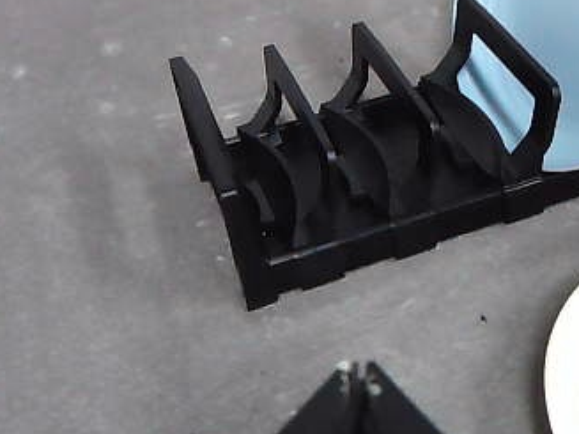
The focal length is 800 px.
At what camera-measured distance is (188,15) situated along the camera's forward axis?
2.024 ft

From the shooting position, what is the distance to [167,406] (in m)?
0.371

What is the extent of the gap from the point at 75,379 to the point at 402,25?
341 millimetres

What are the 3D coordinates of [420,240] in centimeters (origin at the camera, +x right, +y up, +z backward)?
(6.8, -1.2, -41.6)

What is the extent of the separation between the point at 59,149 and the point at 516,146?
0.278 meters

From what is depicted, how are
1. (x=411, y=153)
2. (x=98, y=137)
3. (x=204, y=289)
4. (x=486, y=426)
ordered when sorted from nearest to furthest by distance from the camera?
(x=486, y=426), (x=204, y=289), (x=411, y=153), (x=98, y=137)

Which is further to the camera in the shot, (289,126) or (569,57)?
(289,126)

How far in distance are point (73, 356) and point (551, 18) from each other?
1.039 feet

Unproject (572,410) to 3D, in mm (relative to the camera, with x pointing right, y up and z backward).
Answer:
(116, -79, -320)

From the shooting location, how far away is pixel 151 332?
40.3 cm

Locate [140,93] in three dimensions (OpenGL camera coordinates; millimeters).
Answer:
(-99, 83, -550)

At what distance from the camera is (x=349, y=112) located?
0.474m

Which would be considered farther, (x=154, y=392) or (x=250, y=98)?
(x=250, y=98)

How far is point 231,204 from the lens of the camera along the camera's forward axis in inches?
14.06

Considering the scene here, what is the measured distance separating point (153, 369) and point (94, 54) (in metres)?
0.287

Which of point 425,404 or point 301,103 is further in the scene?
point 301,103

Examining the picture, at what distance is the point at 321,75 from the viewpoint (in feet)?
1.792

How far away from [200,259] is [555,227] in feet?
0.626

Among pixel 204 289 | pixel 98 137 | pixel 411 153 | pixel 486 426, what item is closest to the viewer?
pixel 486 426

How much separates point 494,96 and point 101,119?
250mm

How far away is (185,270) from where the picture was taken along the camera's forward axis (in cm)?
43.0

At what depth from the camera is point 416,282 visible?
1.332 ft

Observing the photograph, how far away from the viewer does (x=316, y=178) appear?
17.73 inches
